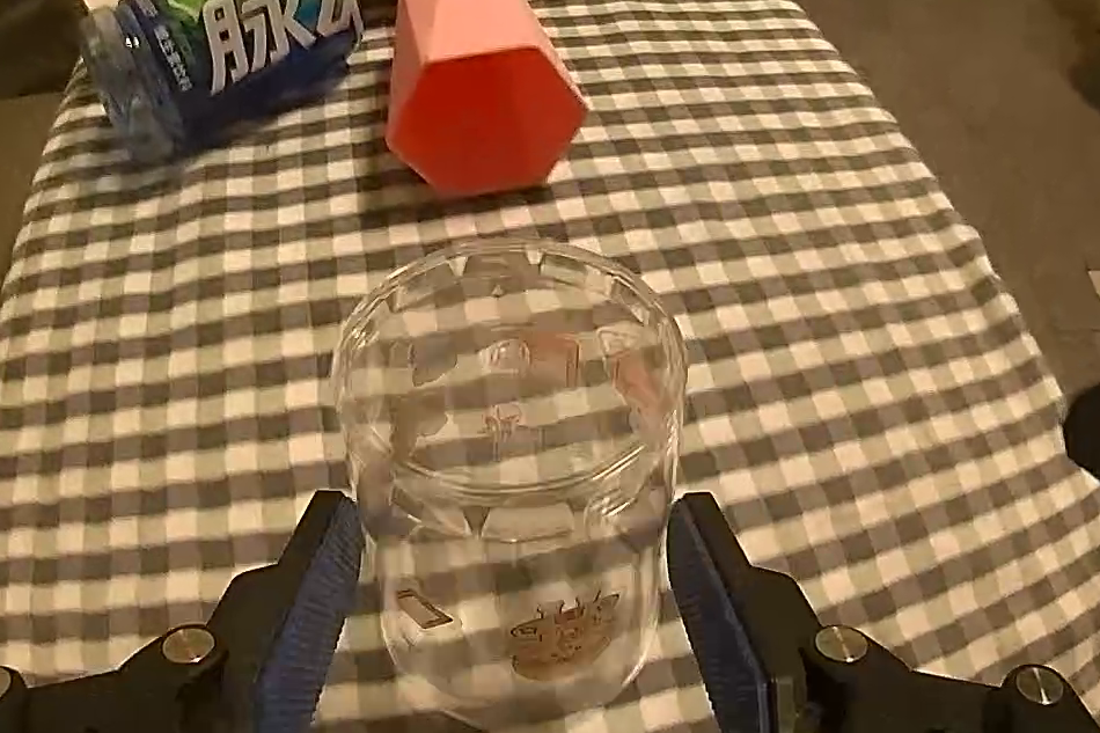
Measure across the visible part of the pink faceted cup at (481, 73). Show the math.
True size ≈ 6.1 cm
Opposite edges: (386, 130), (547, 34)
Size in the image = √((547 - 386)² + (130 - 34)²) = 187 px
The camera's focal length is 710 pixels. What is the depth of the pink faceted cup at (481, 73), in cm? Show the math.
Depth = focal length × true size / size in the image = 710 × 6.1 / 187 = 23.2 cm
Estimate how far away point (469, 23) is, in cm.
22.1
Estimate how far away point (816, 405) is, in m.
0.211
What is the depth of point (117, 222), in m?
0.249
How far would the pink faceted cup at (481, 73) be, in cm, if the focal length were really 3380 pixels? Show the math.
Depth = focal length × true size / size in the image = 3380 × 6.1 / 187 = 110.3 cm
